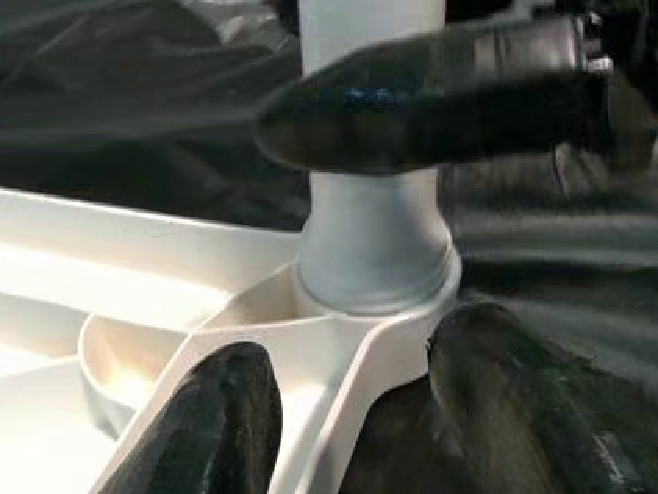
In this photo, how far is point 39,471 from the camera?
18.0 centimetres

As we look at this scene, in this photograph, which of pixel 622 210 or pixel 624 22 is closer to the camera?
pixel 624 22

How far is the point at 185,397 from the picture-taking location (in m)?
0.07

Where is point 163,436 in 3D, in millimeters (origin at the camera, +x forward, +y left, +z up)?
(67, 18, -20)

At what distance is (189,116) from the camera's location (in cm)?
33.4

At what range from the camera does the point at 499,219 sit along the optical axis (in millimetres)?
257

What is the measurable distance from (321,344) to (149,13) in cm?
37.0

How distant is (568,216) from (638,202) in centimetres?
2.8

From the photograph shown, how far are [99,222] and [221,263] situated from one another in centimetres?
4.9

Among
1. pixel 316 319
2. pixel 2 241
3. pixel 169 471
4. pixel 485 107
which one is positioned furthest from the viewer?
pixel 2 241

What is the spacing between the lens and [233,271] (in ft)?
0.72

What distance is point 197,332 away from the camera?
17.7 centimetres

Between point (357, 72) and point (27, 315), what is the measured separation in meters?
0.15

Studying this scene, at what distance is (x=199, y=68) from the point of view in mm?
388

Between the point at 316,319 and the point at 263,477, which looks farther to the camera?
the point at 316,319

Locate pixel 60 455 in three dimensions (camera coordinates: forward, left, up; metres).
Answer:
(0.184, 0.080, -0.062)

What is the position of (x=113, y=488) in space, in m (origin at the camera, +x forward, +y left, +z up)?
(0.062, 0.022, -0.024)

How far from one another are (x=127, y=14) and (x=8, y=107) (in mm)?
144

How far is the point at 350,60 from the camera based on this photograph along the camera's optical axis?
14.8 cm

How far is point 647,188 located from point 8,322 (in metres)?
0.25

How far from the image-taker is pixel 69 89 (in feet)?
1.19

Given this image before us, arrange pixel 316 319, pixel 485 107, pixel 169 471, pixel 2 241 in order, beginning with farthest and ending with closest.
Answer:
pixel 2 241, pixel 316 319, pixel 485 107, pixel 169 471
